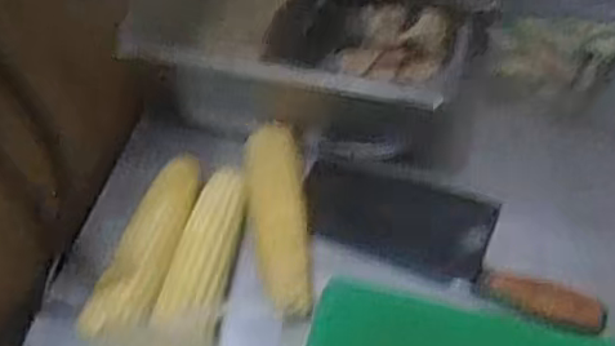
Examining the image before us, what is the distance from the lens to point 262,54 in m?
0.918

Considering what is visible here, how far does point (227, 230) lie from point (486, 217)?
0.261m

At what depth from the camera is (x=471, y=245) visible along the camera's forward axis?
2.419 feet

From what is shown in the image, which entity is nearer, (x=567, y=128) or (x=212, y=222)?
(x=212, y=222)

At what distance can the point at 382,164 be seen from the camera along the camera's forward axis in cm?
80.9

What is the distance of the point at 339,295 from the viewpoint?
0.682 meters

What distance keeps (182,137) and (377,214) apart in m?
0.224

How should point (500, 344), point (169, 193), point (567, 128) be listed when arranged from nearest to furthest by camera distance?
point (500, 344) < point (169, 193) < point (567, 128)

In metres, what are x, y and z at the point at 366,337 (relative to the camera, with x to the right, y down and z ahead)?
(0.052, 0.143, 0.659)

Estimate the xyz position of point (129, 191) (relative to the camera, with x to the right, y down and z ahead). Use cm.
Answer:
(-18.3, 1.9, 77.5)

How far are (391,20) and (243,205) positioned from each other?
0.942 ft

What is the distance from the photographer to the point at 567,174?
2.664 feet

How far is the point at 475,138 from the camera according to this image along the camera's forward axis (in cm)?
81.4

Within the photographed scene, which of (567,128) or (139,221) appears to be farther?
(567,128)

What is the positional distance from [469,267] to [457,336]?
7.8cm

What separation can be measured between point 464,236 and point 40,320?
41.5 cm

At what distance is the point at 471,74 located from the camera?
2.615 feet

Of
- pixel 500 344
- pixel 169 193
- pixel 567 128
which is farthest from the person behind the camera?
pixel 567 128

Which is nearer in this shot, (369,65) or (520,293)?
(520,293)

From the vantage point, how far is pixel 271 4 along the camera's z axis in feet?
2.908

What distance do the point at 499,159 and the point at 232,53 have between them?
337 millimetres

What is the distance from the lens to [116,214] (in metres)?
0.770

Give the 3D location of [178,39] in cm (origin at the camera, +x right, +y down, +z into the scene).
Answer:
(-15.5, -16.0, 90.9)
